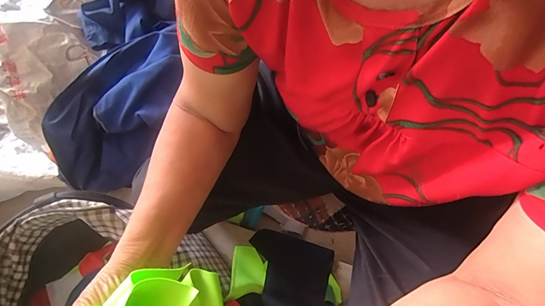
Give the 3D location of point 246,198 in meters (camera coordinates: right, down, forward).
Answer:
(-0.036, 0.062, 0.445)

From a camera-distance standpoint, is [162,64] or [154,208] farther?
[162,64]

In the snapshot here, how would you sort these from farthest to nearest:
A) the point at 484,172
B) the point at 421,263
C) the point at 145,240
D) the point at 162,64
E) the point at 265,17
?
1. the point at 162,64
2. the point at 145,240
3. the point at 421,263
4. the point at 265,17
5. the point at 484,172

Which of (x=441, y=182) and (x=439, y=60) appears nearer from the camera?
(x=439, y=60)

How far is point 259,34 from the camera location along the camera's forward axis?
0.900 feet

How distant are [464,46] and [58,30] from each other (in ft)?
2.460

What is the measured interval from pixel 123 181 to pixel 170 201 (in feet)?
1.333

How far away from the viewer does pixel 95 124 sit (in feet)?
2.138

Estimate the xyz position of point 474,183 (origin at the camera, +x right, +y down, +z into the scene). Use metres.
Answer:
(0.134, 0.021, 0.223)

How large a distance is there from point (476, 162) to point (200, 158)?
0.268 m

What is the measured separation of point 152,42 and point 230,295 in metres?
0.499

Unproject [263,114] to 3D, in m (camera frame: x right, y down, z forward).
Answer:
(-0.014, -0.051, 0.445)

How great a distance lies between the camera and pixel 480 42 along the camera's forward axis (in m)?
0.179

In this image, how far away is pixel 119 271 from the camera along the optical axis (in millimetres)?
300

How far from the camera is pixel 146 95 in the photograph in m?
0.621

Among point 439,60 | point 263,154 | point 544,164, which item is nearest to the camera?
point 544,164

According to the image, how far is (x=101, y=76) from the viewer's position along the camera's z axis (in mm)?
639

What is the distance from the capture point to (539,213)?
0.182 metres

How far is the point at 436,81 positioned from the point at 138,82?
0.550m

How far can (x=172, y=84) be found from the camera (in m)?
0.620

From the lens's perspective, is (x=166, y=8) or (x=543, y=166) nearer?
(x=543, y=166)

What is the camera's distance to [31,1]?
0.730m

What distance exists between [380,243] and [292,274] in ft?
1.177
